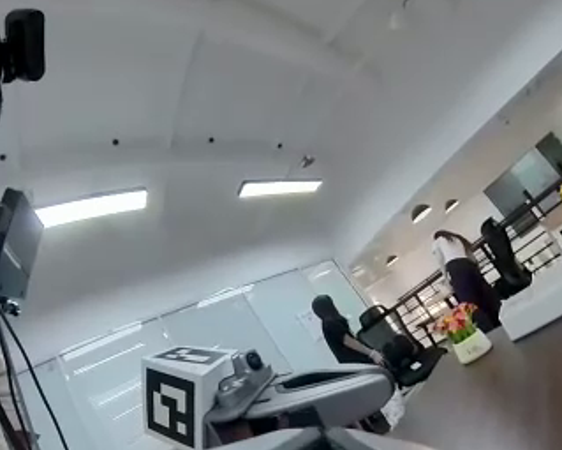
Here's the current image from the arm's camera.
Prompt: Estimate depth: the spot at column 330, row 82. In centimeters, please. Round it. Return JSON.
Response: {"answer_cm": 348}

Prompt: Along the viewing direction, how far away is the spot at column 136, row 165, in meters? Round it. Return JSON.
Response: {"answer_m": 2.79}

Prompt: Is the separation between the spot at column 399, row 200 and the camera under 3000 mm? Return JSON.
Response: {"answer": false}

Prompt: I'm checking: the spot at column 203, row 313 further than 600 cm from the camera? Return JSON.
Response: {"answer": false}

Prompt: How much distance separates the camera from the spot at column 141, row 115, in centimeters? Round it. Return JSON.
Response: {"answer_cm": 261}

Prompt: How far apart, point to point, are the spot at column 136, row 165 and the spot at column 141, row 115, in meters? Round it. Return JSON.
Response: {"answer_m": 0.50}

